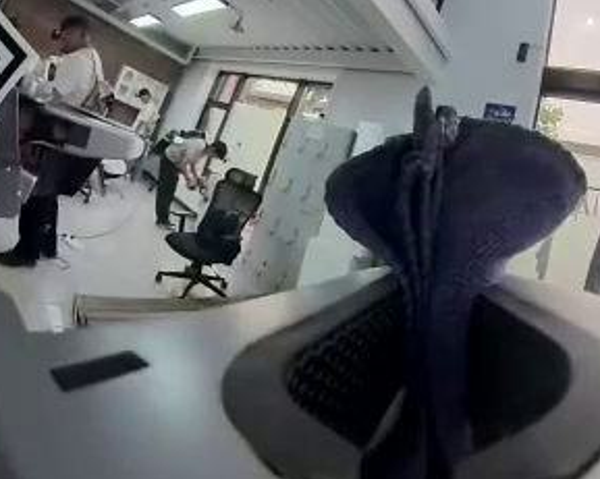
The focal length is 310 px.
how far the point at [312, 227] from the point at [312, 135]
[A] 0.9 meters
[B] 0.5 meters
A
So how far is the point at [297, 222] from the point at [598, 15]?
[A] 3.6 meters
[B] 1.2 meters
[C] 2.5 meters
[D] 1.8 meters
A
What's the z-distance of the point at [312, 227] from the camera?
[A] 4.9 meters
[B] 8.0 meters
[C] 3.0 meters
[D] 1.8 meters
C
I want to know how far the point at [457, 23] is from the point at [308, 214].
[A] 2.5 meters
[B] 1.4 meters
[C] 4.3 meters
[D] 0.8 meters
A
